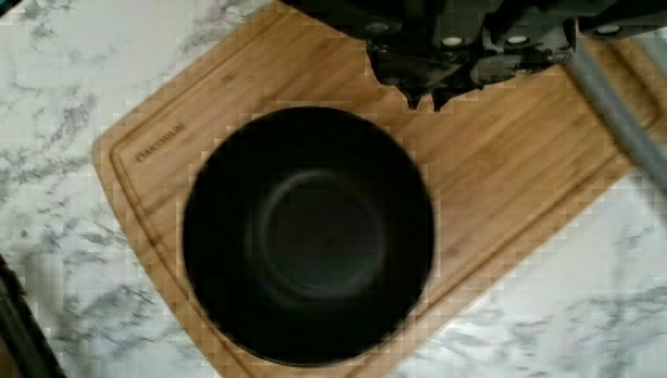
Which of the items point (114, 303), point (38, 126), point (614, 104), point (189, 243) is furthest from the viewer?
point (38, 126)

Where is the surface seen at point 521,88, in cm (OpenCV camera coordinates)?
(14.3, -7.5, 38.6)

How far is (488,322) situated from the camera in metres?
0.372

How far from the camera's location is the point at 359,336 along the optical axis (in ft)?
1.040

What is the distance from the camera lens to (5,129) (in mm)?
455

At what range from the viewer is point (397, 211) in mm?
365

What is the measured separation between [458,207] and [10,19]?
46.6 cm

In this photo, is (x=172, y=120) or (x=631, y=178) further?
(x=172, y=120)

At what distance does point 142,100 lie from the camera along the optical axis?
0.442 m

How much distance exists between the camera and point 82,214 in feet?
1.402

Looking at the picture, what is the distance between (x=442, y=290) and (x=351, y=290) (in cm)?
6.9

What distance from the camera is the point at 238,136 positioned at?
1.115 ft

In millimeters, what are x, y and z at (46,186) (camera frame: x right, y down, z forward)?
(-265, 2, 438)

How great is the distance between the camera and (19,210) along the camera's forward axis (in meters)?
0.437

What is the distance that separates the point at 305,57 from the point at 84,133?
0.705 feet

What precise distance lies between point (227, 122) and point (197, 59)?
6.5cm

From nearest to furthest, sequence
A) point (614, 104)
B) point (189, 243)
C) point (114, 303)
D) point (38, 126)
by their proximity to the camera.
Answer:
1. point (189, 243)
2. point (614, 104)
3. point (114, 303)
4. point (38, 126)

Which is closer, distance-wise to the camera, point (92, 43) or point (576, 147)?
point (576, 147)

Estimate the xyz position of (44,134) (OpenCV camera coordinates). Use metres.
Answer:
(-0.273, -0.045, 0.449)

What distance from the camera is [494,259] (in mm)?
367

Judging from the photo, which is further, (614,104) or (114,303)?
(114,303)

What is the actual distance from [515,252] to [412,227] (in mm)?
86

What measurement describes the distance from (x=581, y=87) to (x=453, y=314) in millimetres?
200
